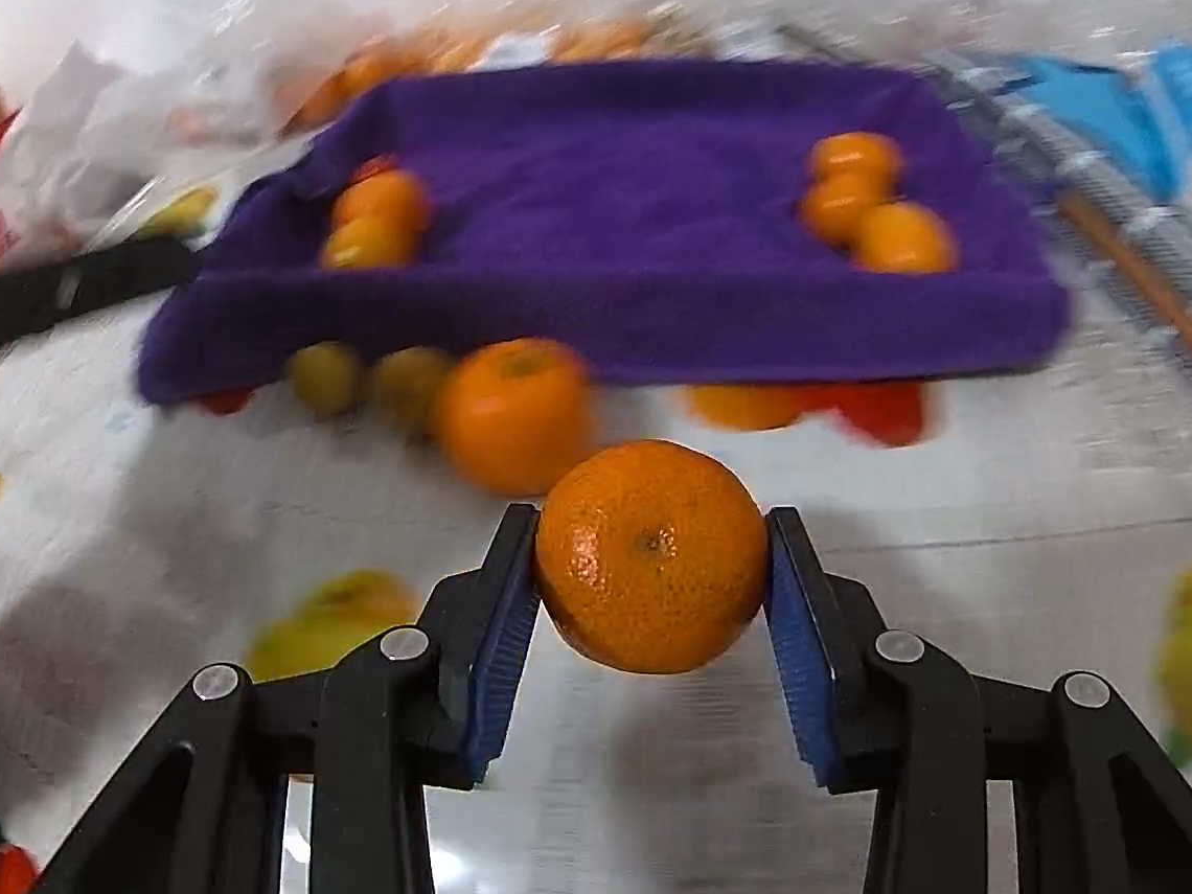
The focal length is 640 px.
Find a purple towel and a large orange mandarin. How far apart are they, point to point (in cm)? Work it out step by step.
Purple towel: pixel (614, 206), depth ≈ 28.0 cm
Large orange mandarin: pixel (648, 536), depth ≈ 10.0 cm
Gap across the image ≈ 9.7 cm
Depth gap = 28.0 - 10.0 = 18.0 cm
Straight-line distance = sqrt(gap across the image^2 + depth gap^2) = sqrt(9.7^2 + 18.0^2) = 20.4 cm
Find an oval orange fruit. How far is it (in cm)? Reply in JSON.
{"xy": [903, 239], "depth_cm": 20.4}
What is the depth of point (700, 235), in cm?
25.9
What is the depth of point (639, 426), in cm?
19.7
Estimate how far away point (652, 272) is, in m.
0.187
